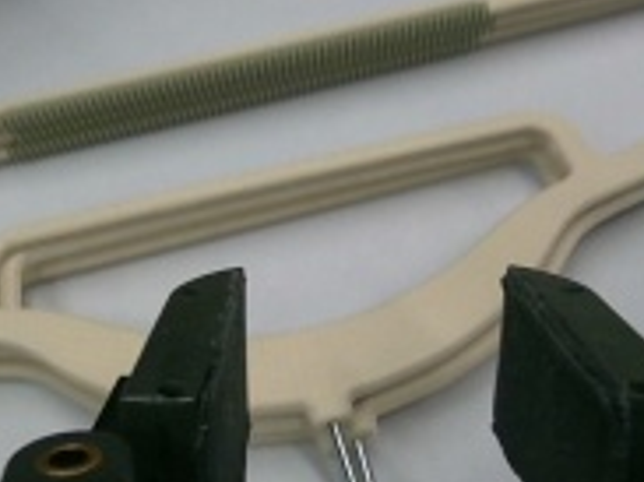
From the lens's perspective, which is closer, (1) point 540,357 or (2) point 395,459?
(1) point 540,357

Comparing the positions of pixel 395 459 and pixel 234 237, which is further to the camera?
pixel 234 237

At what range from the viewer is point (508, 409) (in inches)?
4.01

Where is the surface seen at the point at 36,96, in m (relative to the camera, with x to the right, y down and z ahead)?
(-0.094, -0.047, 0.254)

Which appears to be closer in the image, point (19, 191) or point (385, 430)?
point (385, 430)

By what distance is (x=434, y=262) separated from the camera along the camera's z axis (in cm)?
19.1

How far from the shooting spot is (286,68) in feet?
0.783

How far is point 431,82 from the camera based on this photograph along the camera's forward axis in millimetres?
238

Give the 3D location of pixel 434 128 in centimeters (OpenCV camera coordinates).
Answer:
(3.2, -3.2, 22.4)

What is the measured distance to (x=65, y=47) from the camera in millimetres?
271

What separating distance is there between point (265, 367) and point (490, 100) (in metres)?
0.111

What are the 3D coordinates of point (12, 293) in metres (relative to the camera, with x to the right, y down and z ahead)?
(-0.078, 0.013, 0.191)

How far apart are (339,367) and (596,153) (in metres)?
0.097

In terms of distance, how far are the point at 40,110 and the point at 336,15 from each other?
10.4 cm

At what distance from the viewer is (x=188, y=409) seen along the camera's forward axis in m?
0.073

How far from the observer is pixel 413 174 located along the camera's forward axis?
0.688ft

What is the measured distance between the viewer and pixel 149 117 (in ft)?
0.772

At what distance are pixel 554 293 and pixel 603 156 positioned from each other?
0.382 feet

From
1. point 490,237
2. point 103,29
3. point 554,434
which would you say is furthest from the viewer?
point 103,29

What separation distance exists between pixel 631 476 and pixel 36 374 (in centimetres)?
14.1

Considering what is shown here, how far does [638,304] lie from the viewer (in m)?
0.176

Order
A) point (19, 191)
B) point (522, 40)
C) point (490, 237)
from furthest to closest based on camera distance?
point (522, 40) → point (19, 191) → point (490, 237)

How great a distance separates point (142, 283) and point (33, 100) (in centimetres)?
7.7
